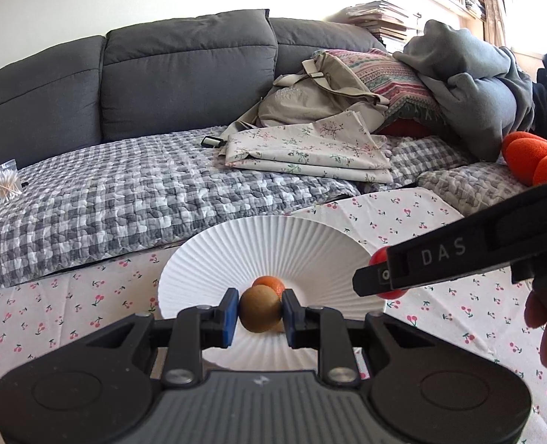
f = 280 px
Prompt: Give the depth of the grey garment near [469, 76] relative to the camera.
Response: about 45.4 cm

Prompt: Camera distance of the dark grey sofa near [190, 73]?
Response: about 73.4 cm

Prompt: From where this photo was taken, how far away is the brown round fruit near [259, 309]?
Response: about 13.9 cm

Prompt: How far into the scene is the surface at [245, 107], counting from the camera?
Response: about 79.2 cm

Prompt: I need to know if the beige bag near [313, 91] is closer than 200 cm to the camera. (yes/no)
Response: yes

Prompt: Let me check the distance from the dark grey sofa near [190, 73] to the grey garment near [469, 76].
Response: about 76.8 cm

